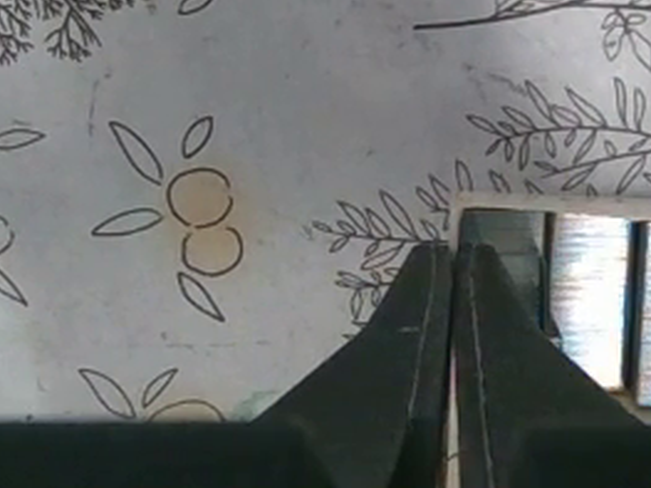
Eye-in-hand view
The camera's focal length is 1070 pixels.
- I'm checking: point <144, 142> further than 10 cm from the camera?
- Yep
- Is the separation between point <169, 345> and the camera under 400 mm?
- Yep
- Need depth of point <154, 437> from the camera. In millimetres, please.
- 36 mm
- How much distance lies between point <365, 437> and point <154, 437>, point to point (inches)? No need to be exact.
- 2 in
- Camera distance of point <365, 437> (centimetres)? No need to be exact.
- 8 cm
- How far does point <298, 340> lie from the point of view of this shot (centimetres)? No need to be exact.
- 17 cm
